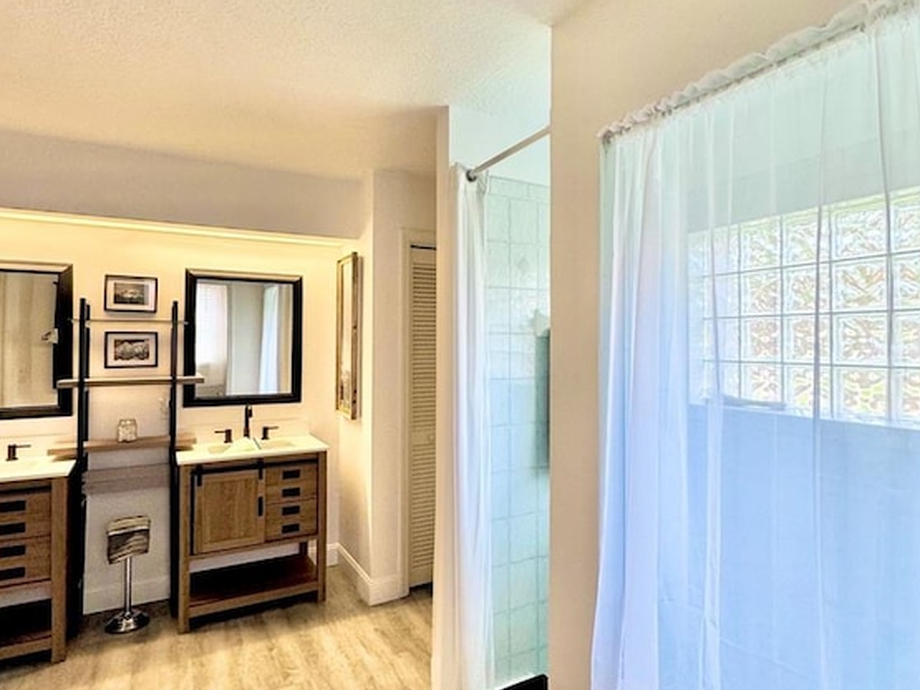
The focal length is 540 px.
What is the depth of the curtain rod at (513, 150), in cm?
214.4
